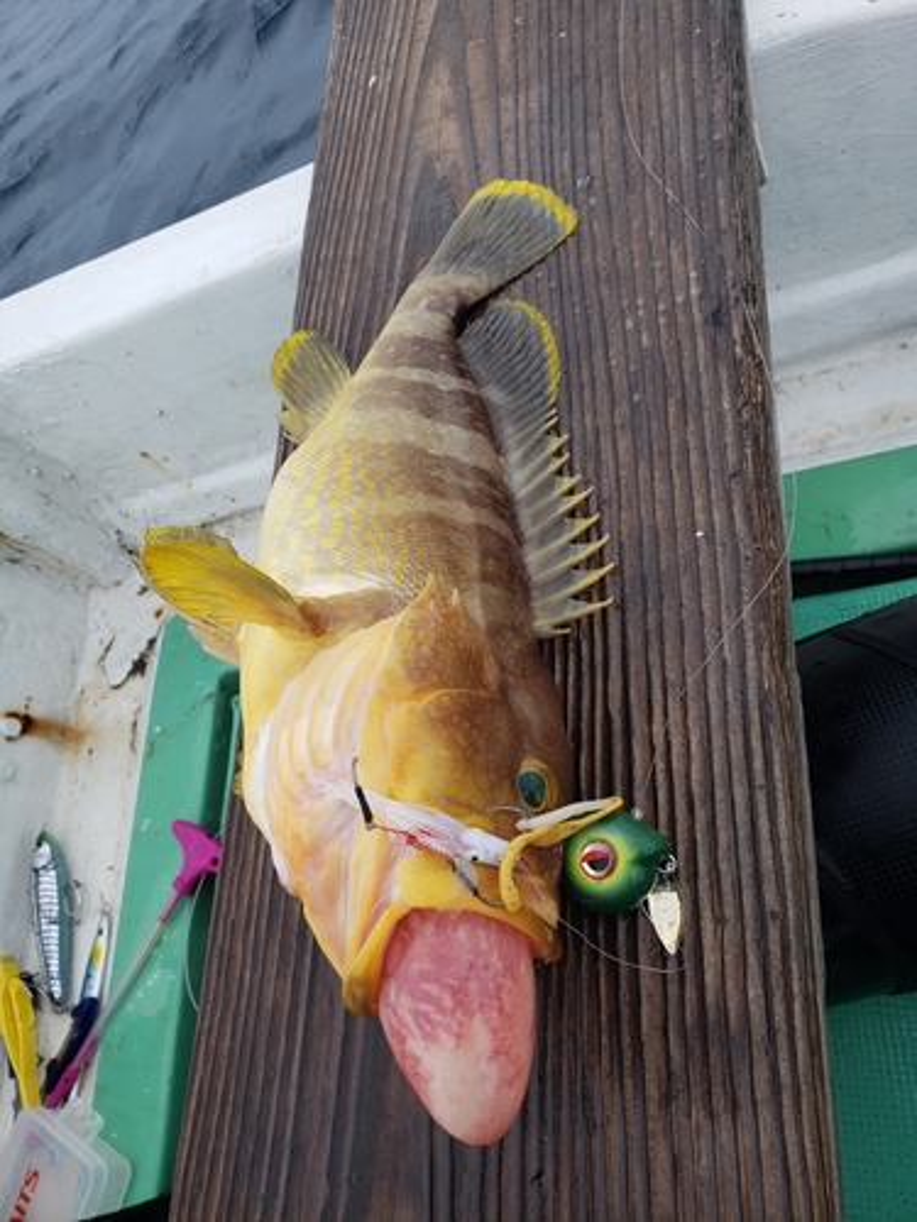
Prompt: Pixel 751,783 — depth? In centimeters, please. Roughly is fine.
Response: 43

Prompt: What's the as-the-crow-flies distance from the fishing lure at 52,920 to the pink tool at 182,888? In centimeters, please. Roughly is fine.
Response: 10

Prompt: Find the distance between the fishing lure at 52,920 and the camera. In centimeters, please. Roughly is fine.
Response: 78

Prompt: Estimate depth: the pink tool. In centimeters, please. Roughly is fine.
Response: 74

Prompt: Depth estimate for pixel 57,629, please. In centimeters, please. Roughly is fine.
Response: 85

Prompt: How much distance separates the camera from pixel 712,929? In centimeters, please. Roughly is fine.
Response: 42

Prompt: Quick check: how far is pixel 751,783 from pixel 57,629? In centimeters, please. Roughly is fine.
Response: 58

